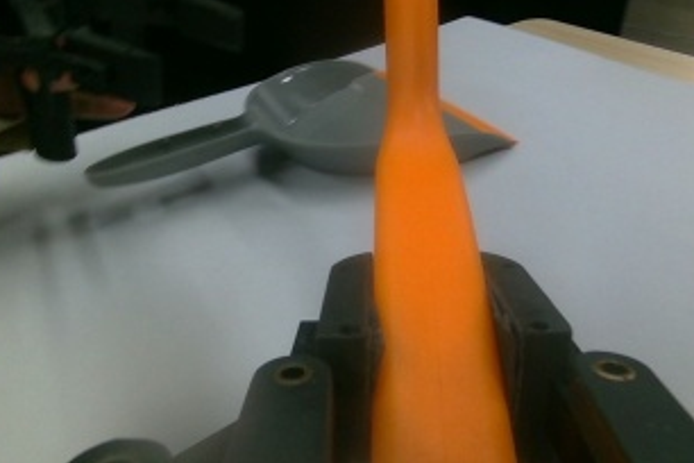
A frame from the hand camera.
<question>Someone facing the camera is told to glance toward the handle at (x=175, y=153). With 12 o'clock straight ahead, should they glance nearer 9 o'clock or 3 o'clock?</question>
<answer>3 o'clock.</answer>
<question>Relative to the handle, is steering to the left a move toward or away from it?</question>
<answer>Toward.</answer>
